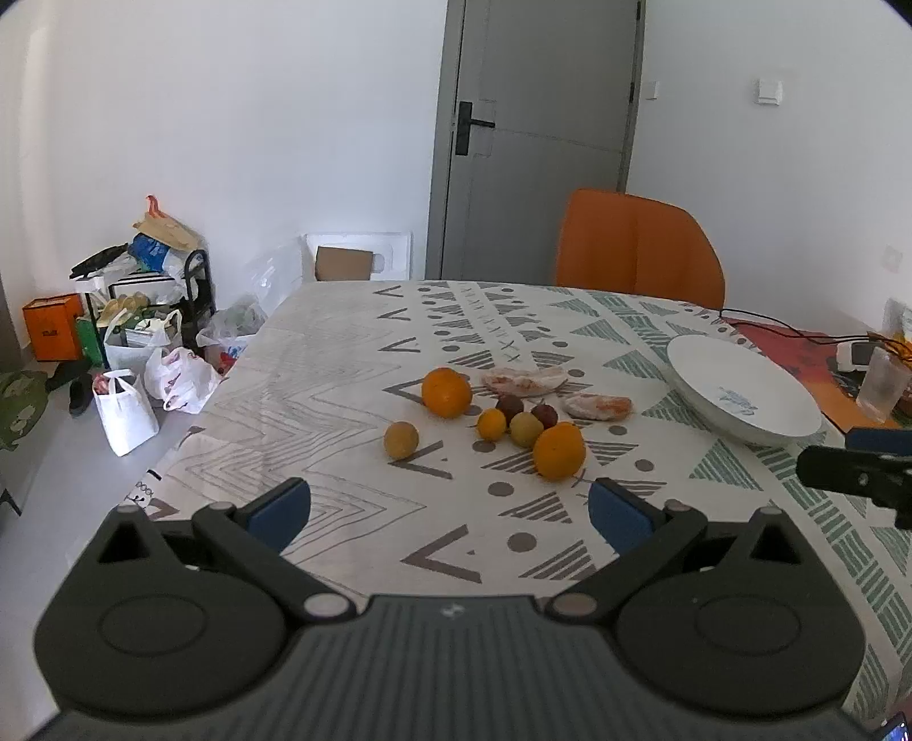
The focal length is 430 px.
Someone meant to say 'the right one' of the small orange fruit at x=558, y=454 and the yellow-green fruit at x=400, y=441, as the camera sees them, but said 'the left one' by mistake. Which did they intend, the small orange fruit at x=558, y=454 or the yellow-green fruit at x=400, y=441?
the small orange fruit

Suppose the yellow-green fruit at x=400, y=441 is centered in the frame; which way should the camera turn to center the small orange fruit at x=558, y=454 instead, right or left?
right

